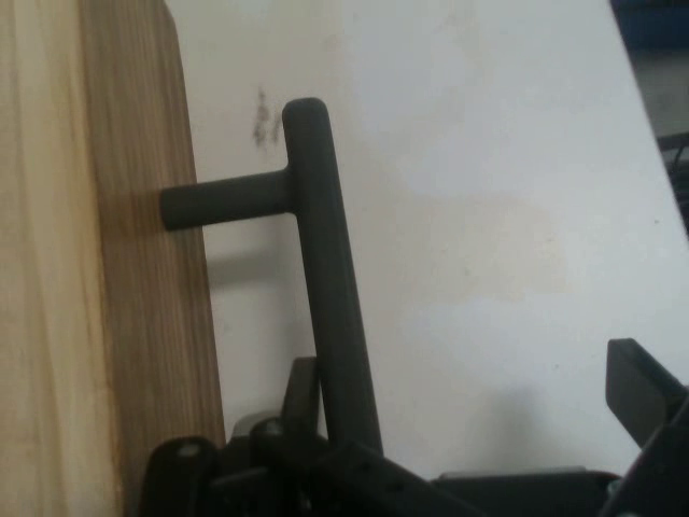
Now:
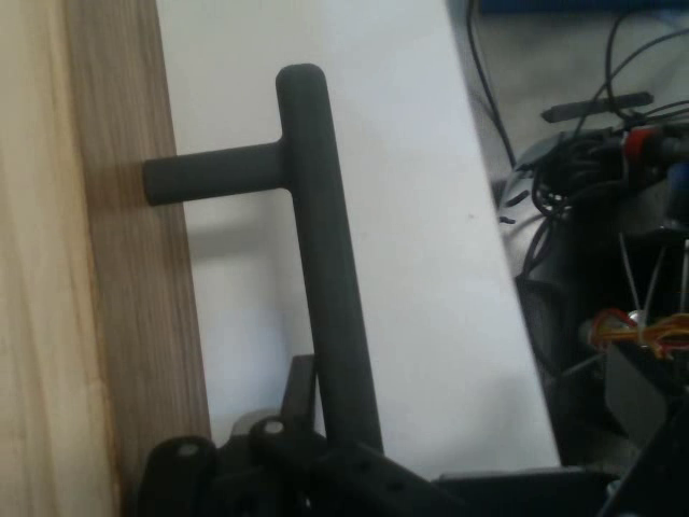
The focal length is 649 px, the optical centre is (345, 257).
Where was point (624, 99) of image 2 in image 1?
out of view
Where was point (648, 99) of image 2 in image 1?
out of view
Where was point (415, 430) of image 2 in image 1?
[613, 432]
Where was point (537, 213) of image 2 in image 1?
hidden
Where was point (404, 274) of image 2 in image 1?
[592, 278]
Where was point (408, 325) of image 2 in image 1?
[600, 328]
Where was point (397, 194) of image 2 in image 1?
[580, 201]
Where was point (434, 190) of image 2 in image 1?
[617, 196]
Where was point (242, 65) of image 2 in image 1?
[425, 84]
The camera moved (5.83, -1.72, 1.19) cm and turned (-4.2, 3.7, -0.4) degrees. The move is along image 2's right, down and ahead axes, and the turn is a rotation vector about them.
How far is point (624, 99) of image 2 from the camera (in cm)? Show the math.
Match in image 1: out of view, so can't triangulate
Depth by eye ≈ 86.4 cm
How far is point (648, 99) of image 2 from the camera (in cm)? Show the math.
Match in image 1: out of view, so can't triangulate
Depth by eye ≈ 86.5 cm
